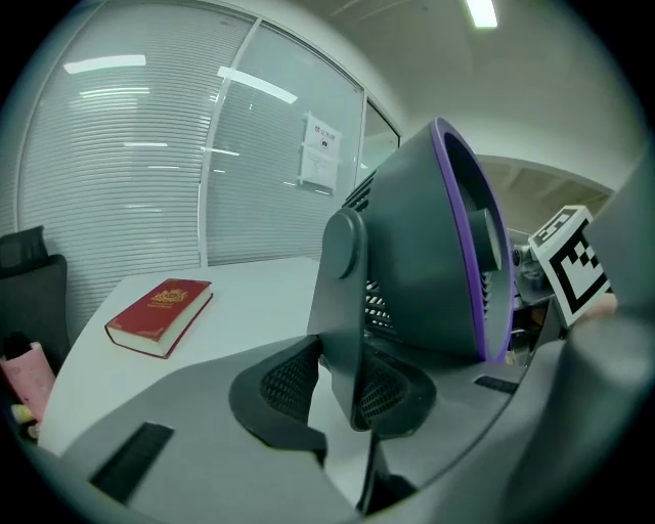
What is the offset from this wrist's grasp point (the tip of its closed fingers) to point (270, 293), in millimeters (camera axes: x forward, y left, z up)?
(393, 203, -53)

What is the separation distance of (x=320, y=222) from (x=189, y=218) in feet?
2.665

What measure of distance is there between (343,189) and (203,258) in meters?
1.082

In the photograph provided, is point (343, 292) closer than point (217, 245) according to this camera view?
Yes

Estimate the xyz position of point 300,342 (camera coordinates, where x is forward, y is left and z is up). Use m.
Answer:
(0.094, 0.018, -0.053)

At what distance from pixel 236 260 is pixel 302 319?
0.595m

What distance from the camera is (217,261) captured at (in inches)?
27.43

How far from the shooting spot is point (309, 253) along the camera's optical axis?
1.116 metres

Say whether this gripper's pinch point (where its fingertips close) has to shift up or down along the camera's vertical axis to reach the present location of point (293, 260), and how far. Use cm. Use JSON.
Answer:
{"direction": "up", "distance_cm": 6.4}

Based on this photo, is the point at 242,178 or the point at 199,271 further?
the point at 242,178

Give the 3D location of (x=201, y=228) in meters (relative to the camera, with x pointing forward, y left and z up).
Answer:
(0.591, 0.589, 0.156)

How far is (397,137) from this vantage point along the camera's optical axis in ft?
5.701

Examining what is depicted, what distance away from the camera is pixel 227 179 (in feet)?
2.068

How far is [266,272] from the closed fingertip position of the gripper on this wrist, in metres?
0.637

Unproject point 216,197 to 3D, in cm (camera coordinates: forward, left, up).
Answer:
(61.8, 53.7, 31.5)

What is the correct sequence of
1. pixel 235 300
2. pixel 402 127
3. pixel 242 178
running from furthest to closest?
pixel 402 127 > pixel 242 178 > pixel 235 300

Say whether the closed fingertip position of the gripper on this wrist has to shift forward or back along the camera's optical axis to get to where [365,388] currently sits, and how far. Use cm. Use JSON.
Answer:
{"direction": "back", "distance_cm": 3.4}

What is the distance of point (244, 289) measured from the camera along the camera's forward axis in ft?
1.644

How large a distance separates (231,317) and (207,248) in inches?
19.84

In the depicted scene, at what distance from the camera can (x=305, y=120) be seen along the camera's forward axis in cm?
79.5

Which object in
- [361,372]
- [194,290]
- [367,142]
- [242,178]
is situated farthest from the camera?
[367,142]

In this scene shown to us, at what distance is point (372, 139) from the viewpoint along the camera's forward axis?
1.414m

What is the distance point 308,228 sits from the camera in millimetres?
1055

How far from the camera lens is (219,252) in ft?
2.280

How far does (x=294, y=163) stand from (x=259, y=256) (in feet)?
1.999

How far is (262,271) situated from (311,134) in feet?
3.036
